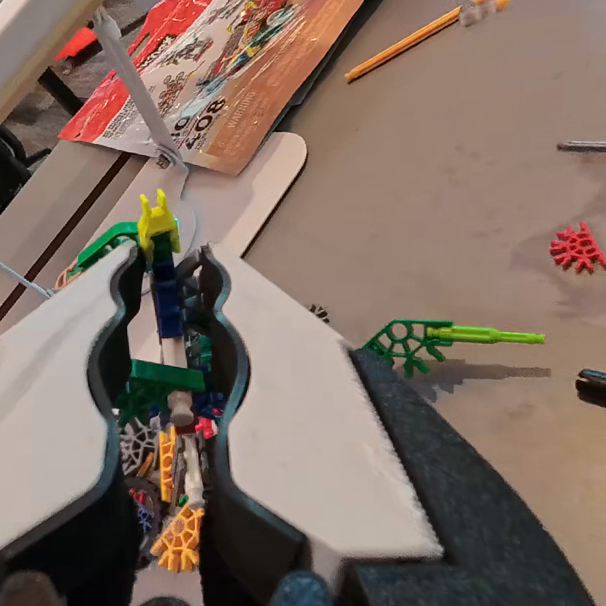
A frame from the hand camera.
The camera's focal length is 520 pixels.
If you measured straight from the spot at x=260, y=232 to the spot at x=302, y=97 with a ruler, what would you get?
114 mm
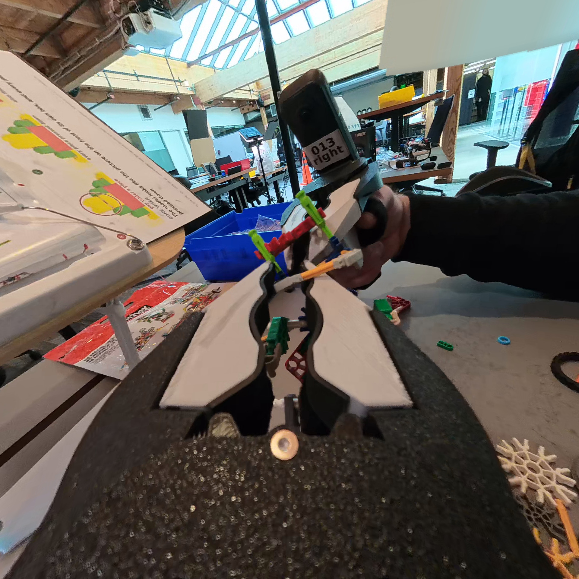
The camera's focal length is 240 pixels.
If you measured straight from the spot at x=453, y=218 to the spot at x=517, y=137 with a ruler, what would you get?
5581 mm
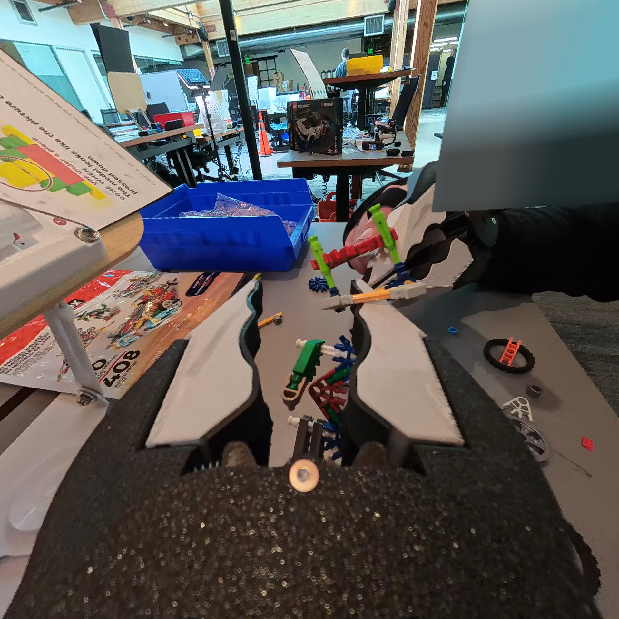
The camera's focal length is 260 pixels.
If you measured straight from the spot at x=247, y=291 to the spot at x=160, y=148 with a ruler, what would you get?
2615 mm
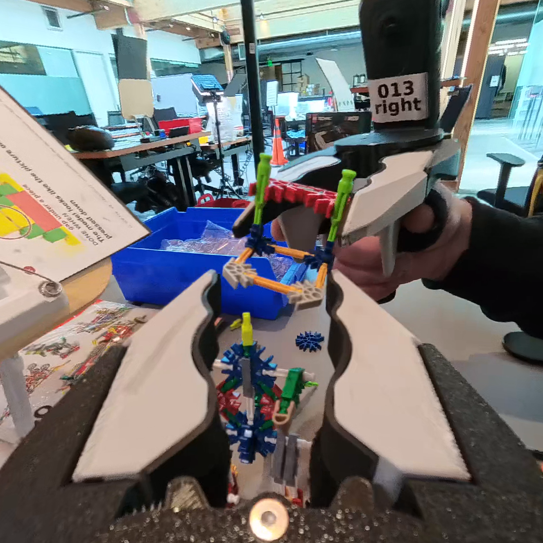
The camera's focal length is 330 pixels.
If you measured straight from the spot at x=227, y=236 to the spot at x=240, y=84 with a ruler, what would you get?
3219 mm
